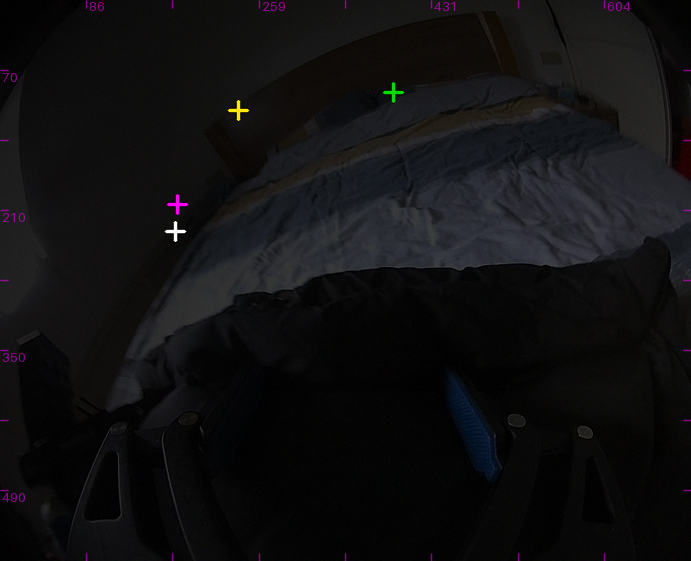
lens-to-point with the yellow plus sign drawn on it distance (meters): 1.21
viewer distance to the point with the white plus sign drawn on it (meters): 1.50
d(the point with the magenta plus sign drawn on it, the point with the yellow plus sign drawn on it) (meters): 0.80
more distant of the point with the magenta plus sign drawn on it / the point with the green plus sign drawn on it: point with the magenta plus sign drawn on it
